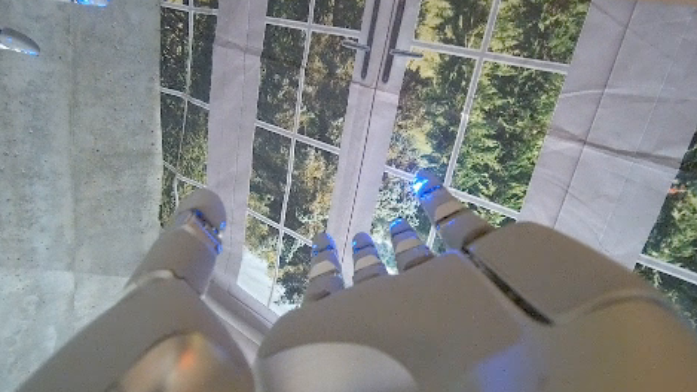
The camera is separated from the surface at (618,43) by 16 inches.
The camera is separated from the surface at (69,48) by 29 inches.
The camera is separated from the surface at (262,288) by 32 inches.
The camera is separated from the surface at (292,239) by 29 inches.
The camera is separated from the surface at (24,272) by 32 inches.
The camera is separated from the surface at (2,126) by 28 inches.
